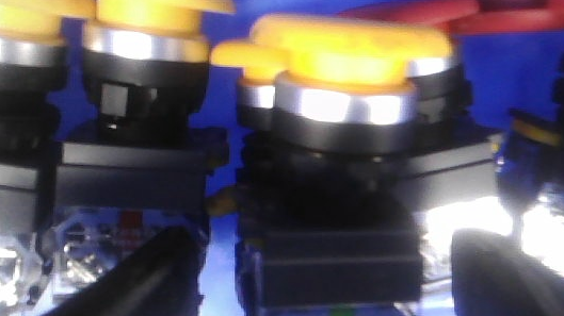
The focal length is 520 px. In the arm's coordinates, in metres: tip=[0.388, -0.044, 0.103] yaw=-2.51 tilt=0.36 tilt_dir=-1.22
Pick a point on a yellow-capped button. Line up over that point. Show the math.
Yellow-capped button: pixel (133, 1)
Where the gripper would land: (320, 291)
Gap right in the picture ≈ -0.041 m
Gap up in the picture ≈ 0.060 m
Picture right, in the arm's axes = (cos(yaw), sin(yaw)) = (cos(-2.51), sin(-2.51)) = (-0.807, -0.590)
Picture up, in the arm's axes = (-sin(yaw), cos(yaw)) = (0.590, -0.807)
Move = gap right × picture right + gap up × picture up = -0.041 × (-0.807, -0.590) + 0.060 × (0.590, -0.807) = (0.068, -0.024) m
New position = tip + move = (0.388, -0.044) + (0.068, -0.024) = (0.456, -0.068) m
Length of the move = √(0.068² + (-0.024)²) = 0.072 m
Lined up before moving (within 0.02 m)? 0.072 ≥ 0.02, so no
